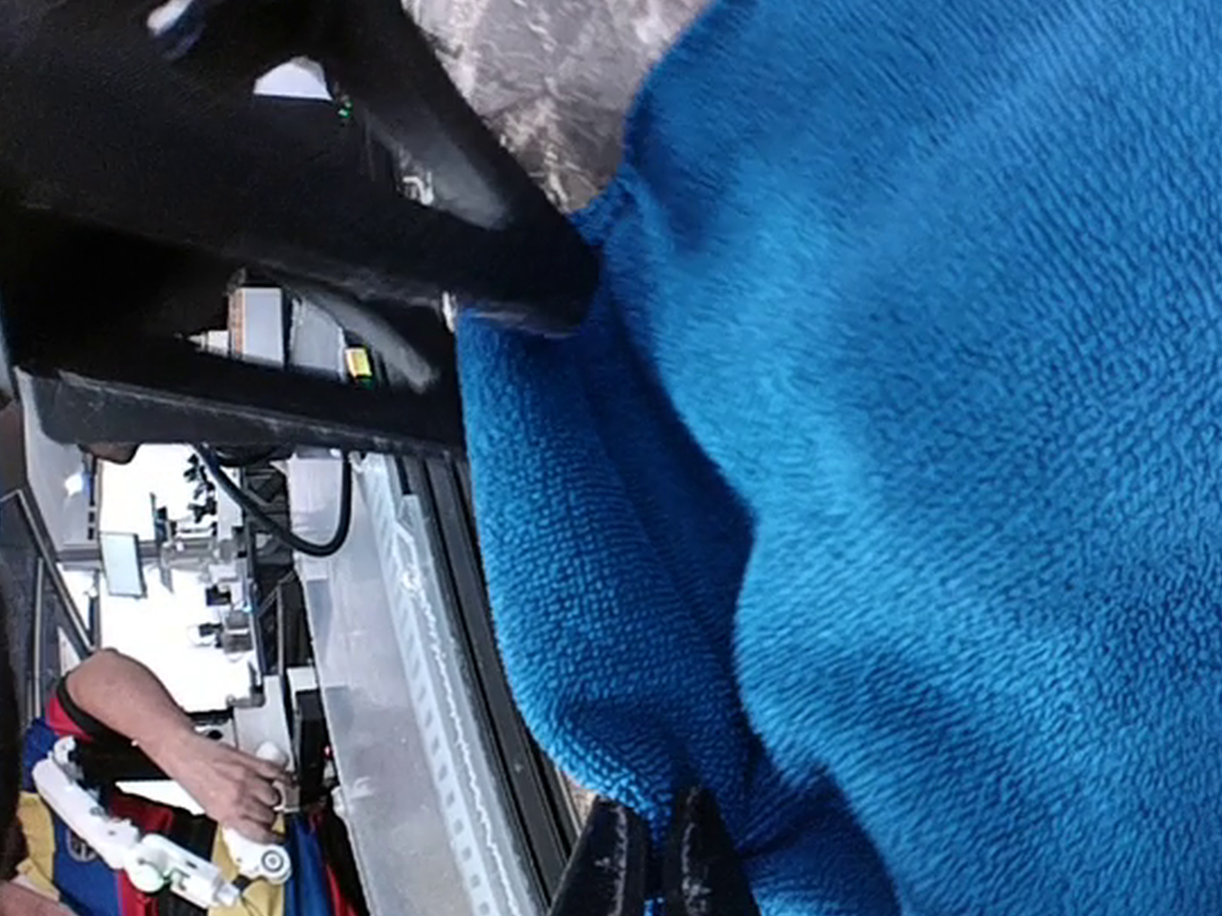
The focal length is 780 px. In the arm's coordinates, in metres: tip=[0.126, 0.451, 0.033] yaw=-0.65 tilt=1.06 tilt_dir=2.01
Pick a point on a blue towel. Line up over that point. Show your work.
Blue towel: pixel (939, 506)
Spot straight below the gripper: (713, 802)
Gap right in the picture ≈ 0.033 m
Gap up in the picture ≈ 0.045 m
Picture right, in the arm's axes = (cos(yaw), sin(yaw)) = (cos(-0.65), sin(-0.65)) = (0.796, -0.605)
Picture up, in the arm's axes = (-sin(yaw), cos(yaw)) = (0.605, 0.796)
Move = gap right · picture right + gap up · picture up = 0.033 · (0.796, -0.605) + 0.045 · (0.605, 0.796) = (0.053, 0.016) m
New position = tip + move = (0.126, 0.451) + (0.053, 0.016) = (0.179, 0.467) m
Distance to move = √(0.053² + 0.016²) = 0.055 m
Lined up already (within 0.02 m)? 0.055 ≥ 0.02, so no
